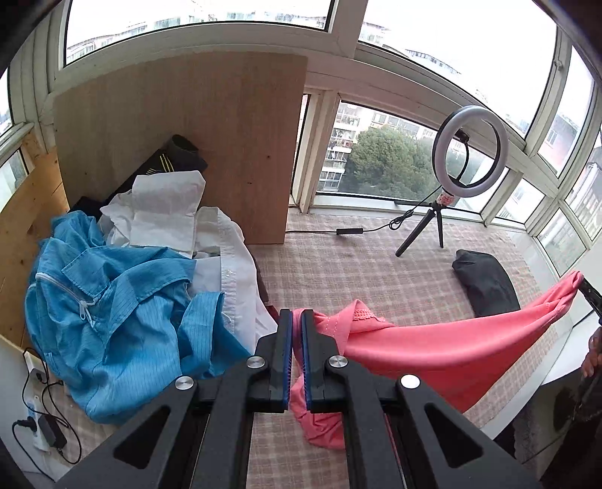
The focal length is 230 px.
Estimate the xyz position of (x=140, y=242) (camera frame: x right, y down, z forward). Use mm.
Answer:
(-248, -15, 303)

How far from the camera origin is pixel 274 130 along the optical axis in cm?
38.2

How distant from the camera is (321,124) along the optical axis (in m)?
0.447

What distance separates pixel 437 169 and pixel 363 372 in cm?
53.9

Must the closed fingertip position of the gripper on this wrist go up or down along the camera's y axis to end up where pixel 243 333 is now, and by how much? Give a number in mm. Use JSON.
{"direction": "down", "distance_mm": 91}

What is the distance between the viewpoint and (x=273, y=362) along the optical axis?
80mm

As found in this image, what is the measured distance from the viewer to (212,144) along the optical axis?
37.4cm

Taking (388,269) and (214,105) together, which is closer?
(214,105)

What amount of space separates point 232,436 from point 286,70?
446 mm

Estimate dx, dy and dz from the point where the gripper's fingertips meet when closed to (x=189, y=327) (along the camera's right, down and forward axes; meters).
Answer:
(-0.136, 0.060, 0.126)

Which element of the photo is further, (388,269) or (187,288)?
(388,269)

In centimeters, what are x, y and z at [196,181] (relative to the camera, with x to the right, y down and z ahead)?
(-17.1, -11.9, 35.0)

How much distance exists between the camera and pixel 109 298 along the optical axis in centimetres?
22.9

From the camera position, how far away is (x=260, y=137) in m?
0.389

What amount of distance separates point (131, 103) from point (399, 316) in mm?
706

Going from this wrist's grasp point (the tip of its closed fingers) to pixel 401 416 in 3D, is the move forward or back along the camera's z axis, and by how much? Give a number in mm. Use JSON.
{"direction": "back", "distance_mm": 75}

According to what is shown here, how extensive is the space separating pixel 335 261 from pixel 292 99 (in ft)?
1.236

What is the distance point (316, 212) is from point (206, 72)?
47.2cm

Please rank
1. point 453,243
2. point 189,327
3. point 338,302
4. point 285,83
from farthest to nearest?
1. point 453,243
2. point 338,302
3. point 285,83
4. point 189,327

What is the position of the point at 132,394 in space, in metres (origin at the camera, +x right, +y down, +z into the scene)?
(-0.197, 0.168, 0.182)

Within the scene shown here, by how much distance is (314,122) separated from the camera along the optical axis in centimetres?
44.6

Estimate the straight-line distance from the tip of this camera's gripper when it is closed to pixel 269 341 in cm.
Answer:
3.9

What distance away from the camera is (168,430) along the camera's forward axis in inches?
1.64

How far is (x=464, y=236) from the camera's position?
0.735m

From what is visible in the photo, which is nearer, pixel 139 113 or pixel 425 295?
pixel 139 113

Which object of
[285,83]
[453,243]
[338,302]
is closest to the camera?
[285,83]

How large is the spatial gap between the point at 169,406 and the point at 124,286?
26.3 centimetres
